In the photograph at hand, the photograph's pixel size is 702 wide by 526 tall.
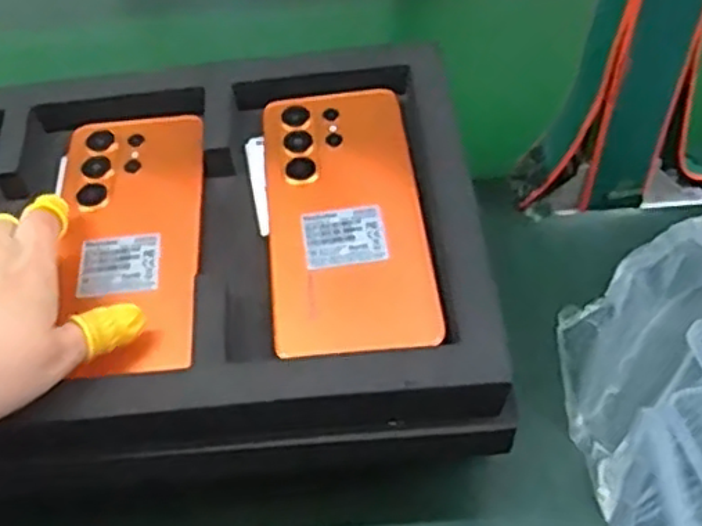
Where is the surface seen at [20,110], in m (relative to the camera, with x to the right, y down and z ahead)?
(-0.190, -0.088, 0.440)

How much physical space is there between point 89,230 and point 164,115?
3.35 inches

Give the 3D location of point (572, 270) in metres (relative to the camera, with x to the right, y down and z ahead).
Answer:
(0.144, 0.005, 0.514)

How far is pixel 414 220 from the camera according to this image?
1.288 ft

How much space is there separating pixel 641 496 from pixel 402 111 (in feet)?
0.795

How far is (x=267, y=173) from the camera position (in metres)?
0.420

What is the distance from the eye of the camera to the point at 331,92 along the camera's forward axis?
17.69 inches

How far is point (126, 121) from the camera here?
44.3cm

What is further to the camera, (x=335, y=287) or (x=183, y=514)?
(x=183, y=514)

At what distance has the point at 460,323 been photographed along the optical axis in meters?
0.342

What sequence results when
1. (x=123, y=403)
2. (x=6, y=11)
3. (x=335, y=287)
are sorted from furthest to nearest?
1. (x=6, y=11)
2. (x=335, y=287)
3. (x=123, y=403)

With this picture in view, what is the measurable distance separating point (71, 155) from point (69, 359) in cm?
16.1

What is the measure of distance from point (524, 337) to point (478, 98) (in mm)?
417

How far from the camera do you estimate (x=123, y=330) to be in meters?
0.337

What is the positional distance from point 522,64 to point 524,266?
14.62 inches

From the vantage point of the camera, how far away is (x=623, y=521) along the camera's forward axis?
0.409 meters

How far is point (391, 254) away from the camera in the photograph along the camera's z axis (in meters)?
0.382

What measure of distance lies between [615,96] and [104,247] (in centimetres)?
30.9

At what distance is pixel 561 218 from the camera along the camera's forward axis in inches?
21.21

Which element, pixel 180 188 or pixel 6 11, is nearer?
pixel 180 188

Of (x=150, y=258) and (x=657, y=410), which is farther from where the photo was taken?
(x=657, y=410)

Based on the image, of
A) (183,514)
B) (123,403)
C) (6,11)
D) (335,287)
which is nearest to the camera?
(123,403)

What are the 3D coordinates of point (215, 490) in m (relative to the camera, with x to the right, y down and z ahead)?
(-0.071, 0.118, 0.403)
